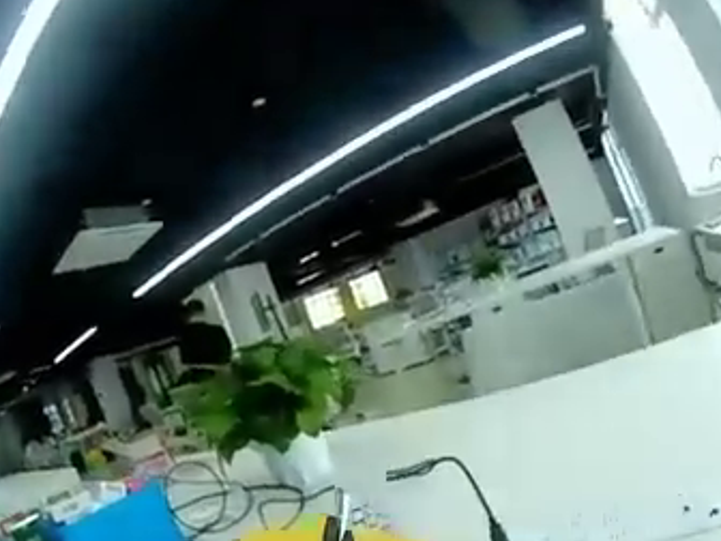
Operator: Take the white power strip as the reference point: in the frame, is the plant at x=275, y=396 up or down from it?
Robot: up
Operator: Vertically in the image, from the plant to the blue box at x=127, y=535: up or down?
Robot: down
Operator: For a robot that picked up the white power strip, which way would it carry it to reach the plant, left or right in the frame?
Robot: left
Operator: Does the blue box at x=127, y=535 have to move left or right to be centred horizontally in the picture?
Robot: right
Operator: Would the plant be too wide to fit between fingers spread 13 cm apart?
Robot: Yes
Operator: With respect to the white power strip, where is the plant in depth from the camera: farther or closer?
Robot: farther
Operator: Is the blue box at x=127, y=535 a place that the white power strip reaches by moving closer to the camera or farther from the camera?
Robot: farther
